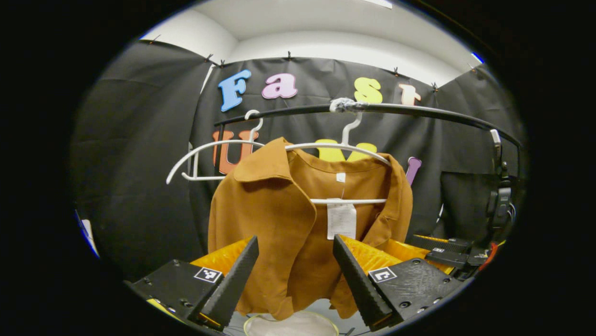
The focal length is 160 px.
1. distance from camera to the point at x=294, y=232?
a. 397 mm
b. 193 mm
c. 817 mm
b. 193 mm
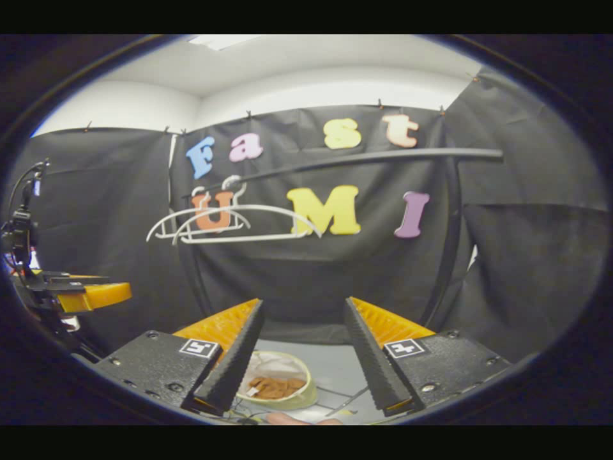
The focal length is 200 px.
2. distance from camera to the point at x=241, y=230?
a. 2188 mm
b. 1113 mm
b. 1113 mm
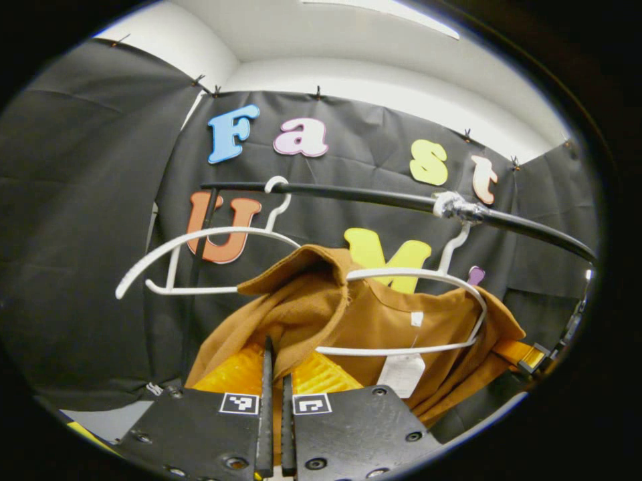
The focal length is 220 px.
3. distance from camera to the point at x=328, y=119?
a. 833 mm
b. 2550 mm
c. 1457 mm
a. 833 mm
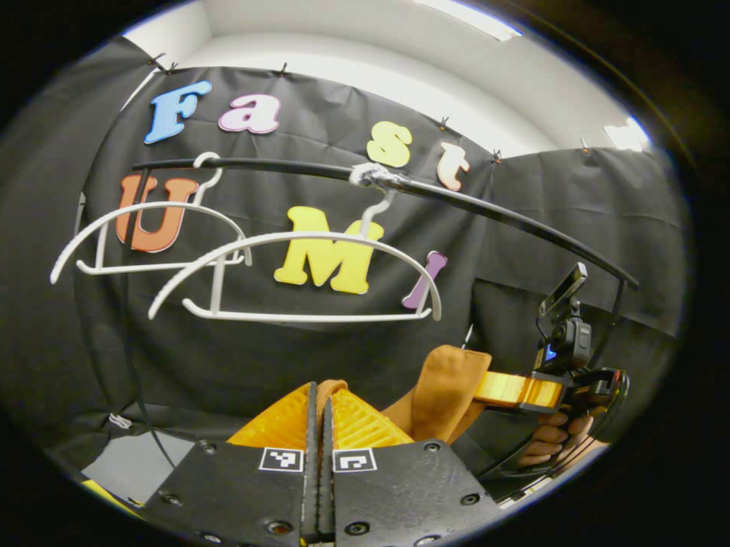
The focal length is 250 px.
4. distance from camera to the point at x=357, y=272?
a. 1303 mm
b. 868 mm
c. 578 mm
b. 868 mm
